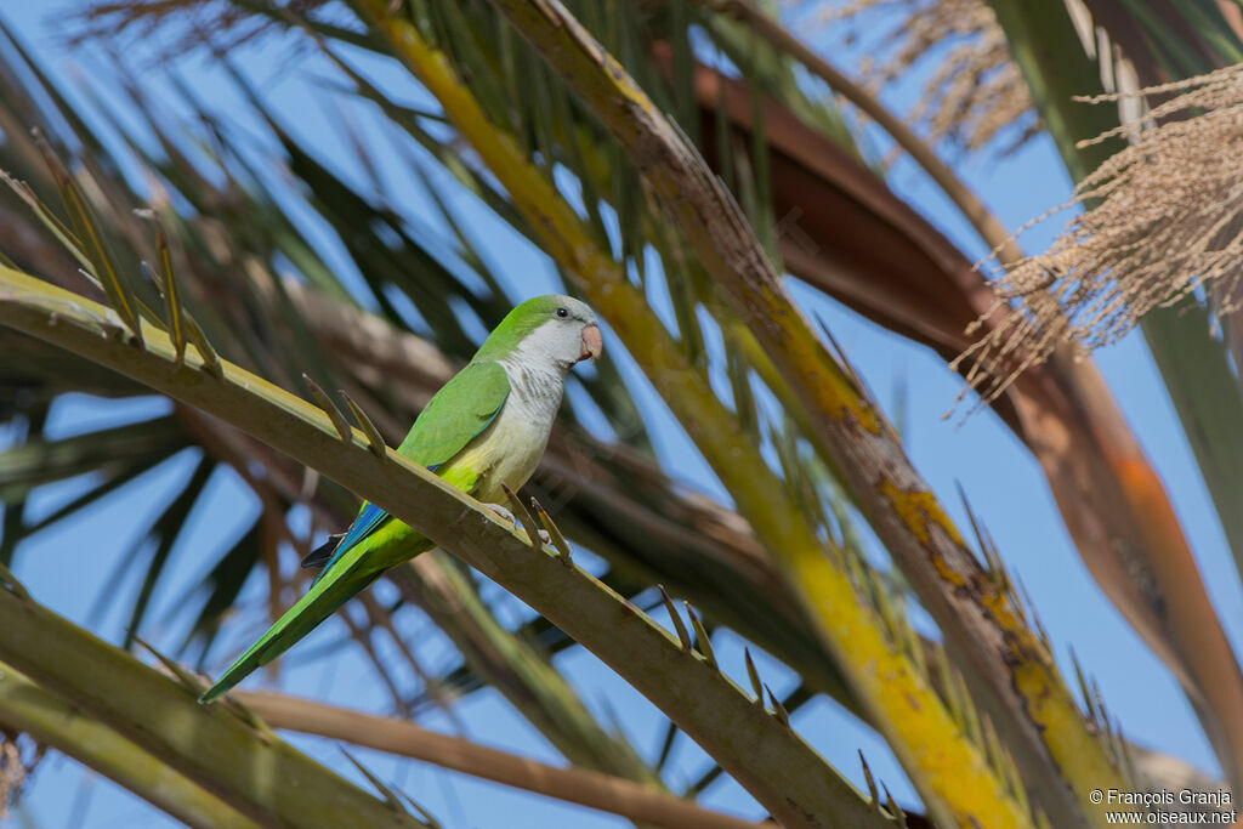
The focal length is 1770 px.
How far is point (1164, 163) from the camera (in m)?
0.843
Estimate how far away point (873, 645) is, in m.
0.908
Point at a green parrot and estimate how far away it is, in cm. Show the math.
Pixel: (457, 452)
Edge pixels: (210, 702), (586, 310)
Apparent size = sqrt((586 - 210)^2 + (702 - 310)^2) = 543 px
True size: about 27.5 cm
Distance = focal length * true size / apparent size = 1770 * 27.5 / 543 = 89.6 cm
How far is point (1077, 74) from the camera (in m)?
1.018
